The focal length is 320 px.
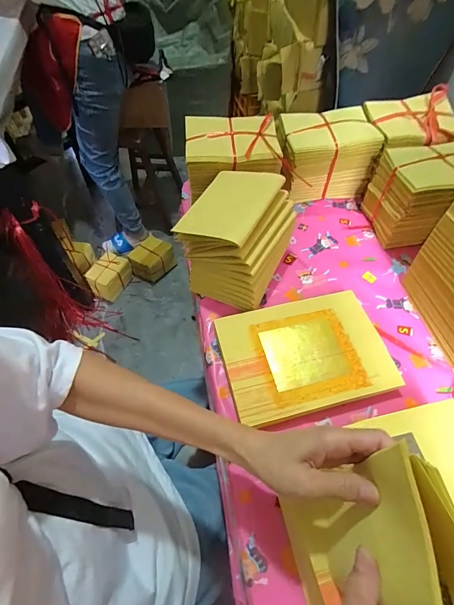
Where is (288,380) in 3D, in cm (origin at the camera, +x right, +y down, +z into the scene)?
(8.3, 10.5, 43.3)

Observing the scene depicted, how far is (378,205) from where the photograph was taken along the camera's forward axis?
1.921 ft

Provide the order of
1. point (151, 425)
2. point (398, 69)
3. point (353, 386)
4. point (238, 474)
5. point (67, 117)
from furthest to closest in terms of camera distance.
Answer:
point (67, 117) > point (398, 69) > point (353, 386) > point (238, 474) > point (151, 425)

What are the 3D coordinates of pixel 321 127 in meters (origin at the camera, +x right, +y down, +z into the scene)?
(0.172, -0.317, 0.580)

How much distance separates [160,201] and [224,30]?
866 millimetres

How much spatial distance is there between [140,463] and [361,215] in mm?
610

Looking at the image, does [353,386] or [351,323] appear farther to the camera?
[351,323]

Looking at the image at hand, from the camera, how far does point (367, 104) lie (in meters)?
0.593

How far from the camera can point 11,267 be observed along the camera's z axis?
1.191 metres

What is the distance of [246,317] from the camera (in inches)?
19.00

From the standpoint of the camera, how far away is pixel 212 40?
4.572 feet

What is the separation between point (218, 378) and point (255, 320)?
3.97 inches

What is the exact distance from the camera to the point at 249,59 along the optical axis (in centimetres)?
135.7

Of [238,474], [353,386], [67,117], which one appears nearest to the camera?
[238,474]

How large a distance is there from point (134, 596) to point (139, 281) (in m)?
1.200

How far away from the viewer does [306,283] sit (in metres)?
0.551

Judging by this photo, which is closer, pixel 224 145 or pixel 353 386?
pixel 353 386

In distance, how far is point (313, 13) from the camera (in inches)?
38.36

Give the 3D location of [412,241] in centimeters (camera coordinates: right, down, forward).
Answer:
(33.6, -11.1, 58.0)

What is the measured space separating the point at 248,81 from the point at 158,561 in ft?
5.679

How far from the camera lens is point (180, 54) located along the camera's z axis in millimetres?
1460

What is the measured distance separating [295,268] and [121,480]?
0.437 metres

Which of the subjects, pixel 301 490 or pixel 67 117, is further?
pixel 67 117
